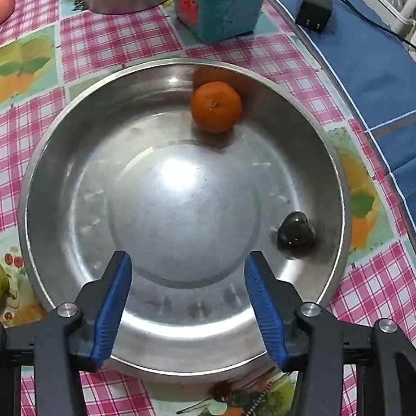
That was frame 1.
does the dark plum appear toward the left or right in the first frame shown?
right
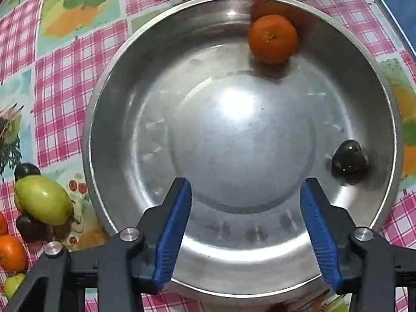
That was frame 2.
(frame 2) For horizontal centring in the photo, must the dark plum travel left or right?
left
